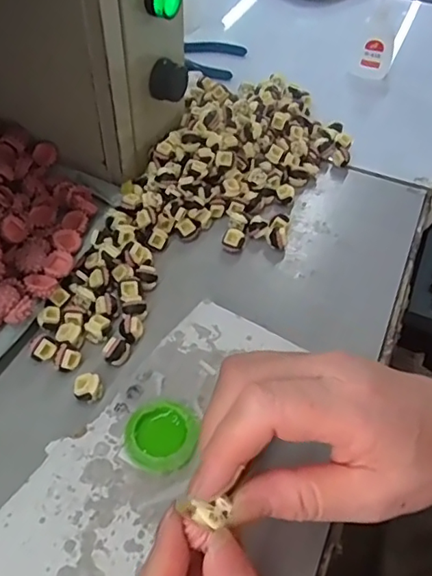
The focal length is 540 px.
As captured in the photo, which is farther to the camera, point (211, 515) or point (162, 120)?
point (162, 120)

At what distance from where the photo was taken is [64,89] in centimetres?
38.5

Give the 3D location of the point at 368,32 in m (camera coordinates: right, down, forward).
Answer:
(0.158, -0.265, 0.541)

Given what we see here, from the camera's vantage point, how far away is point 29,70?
15.33 inches

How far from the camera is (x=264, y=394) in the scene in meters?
0.209

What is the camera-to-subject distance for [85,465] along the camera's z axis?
11.57 inches

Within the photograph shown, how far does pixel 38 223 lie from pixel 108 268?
6.2 centimetres

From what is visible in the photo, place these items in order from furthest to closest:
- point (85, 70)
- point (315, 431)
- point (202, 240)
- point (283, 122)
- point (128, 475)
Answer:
1. point (283, 122)
2. point (202, 240)
3. point (85, 70)
4. point (128, 475)
5. point (315, 431)

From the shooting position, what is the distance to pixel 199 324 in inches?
13.78

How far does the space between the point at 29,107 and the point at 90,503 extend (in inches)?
11.37

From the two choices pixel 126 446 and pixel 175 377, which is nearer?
pixel 126 446

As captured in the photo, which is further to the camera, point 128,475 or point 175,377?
point 175,377

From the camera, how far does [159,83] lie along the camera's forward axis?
1.347 feet

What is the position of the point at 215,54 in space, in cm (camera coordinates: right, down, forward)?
(-0.1, -25.7, 58.1)

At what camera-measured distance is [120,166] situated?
41.6 cm

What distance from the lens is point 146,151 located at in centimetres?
43.7

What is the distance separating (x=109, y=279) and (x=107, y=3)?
0.584ft

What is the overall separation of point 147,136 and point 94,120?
55mm

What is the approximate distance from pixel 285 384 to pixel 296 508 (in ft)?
0.165

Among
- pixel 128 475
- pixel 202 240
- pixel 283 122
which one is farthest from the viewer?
pixel 283 122

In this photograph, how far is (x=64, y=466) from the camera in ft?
0.966

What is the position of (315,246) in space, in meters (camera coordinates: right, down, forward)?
(0.077, -0.032, 0.419)

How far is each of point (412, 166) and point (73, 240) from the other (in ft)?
1.382
